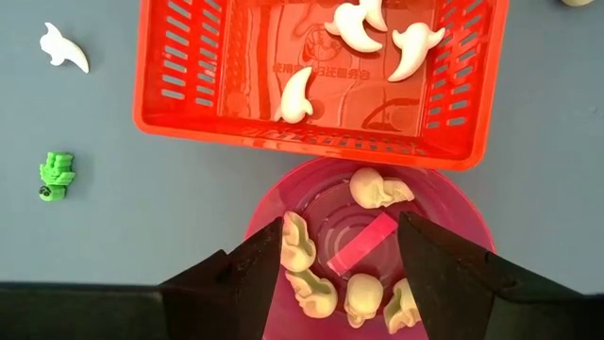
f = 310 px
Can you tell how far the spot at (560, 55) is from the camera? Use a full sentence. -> The estimated depth of the spot at (560, 55) from the camera is 15.8 cm.
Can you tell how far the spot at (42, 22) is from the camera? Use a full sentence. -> The estimated depth of the spot at (42, 22) from the camera is 21.0 cm.
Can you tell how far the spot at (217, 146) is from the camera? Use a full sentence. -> The estimated depth of the spot at (217, 146) from the camera is 19.5 cm.
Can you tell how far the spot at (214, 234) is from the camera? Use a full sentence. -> The estimated depth of the spot at (214, 234) from the camera is 20.0 cm.
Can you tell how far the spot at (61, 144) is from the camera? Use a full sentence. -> The estimated depth of the spot at (61, 144) from the camera is 21.5 cm.
